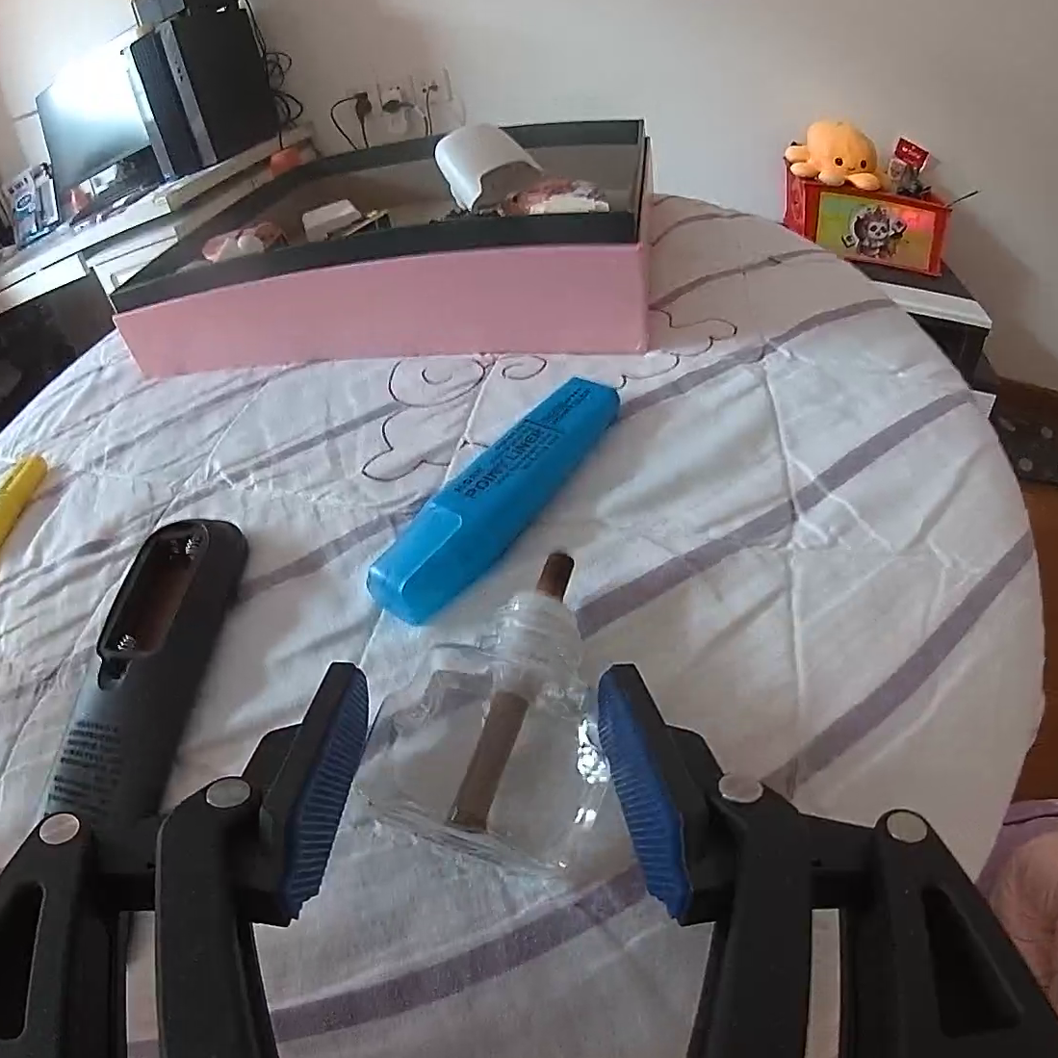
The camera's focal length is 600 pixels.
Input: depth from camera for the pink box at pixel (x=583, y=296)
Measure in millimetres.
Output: I'd say 211 millimetres.
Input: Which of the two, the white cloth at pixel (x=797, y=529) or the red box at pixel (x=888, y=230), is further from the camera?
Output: Probably the red box.
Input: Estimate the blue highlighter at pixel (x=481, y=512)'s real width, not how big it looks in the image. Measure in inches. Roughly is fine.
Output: Somewhere near 1 inch.
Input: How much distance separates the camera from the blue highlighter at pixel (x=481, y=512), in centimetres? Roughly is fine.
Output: 16 centimetres from the camera.
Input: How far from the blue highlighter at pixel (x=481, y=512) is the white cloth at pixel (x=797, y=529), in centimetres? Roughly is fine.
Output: I get 9 centimetres.
